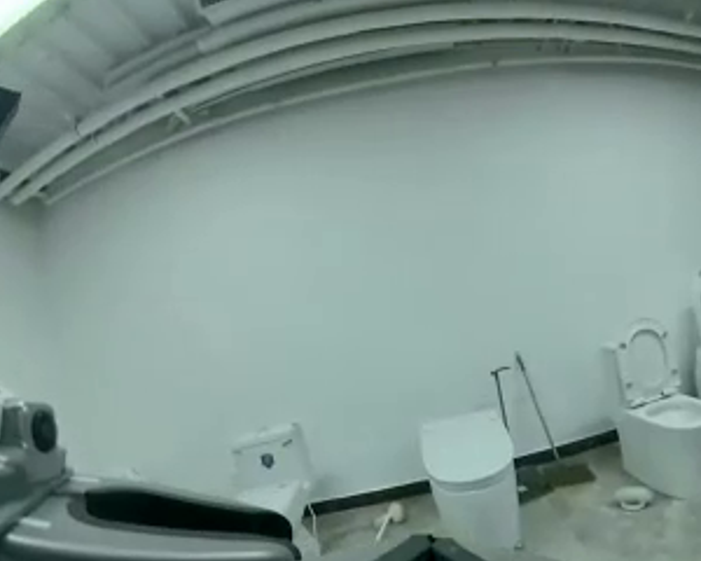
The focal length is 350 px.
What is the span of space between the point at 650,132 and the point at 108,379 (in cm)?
396.3

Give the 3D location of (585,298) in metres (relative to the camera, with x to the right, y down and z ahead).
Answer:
(1.358, 0.046, 1.790)

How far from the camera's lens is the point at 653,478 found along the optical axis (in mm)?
1050

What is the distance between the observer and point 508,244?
6.196 feet

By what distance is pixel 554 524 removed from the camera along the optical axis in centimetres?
111.4

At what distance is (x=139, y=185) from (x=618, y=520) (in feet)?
10.70

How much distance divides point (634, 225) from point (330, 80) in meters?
2.02

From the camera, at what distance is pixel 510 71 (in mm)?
1987

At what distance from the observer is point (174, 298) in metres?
2.17

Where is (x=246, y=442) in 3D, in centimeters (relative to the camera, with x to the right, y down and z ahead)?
(-53.3, 75.7, 160.6)

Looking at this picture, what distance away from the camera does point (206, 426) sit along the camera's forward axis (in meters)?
2.06

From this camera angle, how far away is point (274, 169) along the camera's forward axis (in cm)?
213.9

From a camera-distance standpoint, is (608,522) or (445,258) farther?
(445,258)

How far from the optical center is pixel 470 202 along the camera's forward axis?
1.94m

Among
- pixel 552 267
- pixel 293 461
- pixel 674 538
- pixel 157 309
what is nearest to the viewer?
pixel 674 538

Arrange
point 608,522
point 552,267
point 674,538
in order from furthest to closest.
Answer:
point 552,267 → point 608,522 → point 674,538

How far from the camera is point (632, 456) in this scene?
3.995ft

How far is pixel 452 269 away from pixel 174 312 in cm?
167.5

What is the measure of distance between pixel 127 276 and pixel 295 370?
4.242 ft

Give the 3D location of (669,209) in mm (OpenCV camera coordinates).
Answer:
(1997, -595, 1760)

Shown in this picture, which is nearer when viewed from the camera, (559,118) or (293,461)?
(293,461)

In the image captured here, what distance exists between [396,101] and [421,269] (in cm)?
101.2

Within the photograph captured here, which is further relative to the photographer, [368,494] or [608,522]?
[368,494]
